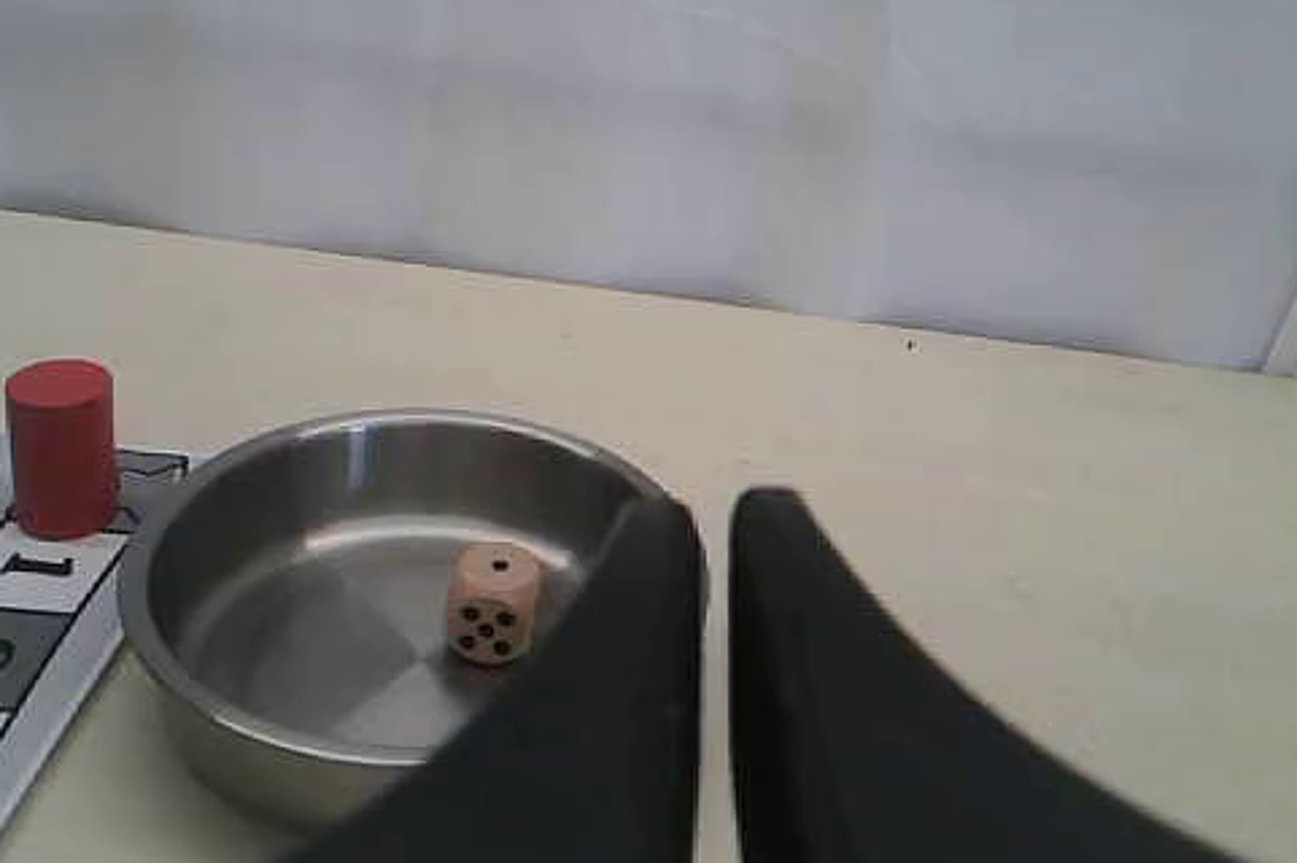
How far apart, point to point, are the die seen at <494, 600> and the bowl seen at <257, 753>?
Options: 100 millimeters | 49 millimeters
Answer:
100 millimeters
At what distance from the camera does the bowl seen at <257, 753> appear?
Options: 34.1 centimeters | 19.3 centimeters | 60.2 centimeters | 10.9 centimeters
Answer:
34.1 centimeters
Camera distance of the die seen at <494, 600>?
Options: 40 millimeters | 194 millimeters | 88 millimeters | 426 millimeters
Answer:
426 millimeters
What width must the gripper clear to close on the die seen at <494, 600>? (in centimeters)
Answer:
2.9 centimeters
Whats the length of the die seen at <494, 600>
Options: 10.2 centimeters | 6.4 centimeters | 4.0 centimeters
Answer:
4.0 centimeters
